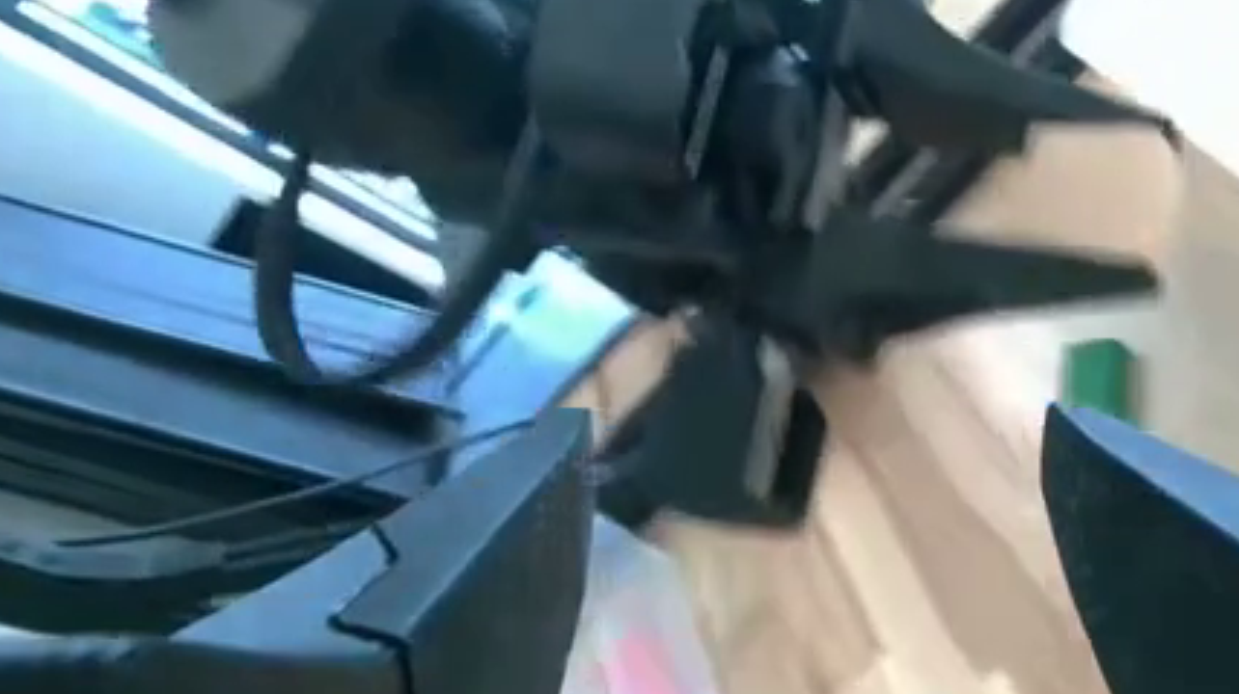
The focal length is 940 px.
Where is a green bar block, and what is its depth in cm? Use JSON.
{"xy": [1098, 362], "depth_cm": 39.1}
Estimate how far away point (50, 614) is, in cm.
50.5
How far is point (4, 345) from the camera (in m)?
2.521
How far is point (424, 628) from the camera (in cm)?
6.3
